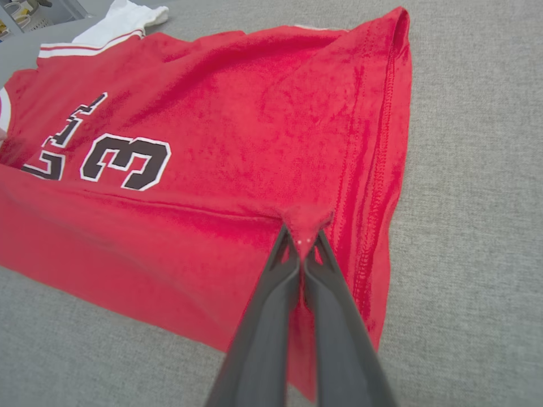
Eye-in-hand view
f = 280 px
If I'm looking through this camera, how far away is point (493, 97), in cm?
Estimated at 16.2 cm.
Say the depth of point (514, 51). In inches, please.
Maybe 6.8 in.
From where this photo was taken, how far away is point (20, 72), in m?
0.329 m from the camera.
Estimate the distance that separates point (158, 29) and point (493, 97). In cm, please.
Close to 33.0 cm.
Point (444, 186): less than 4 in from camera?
no
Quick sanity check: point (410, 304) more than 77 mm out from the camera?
yes
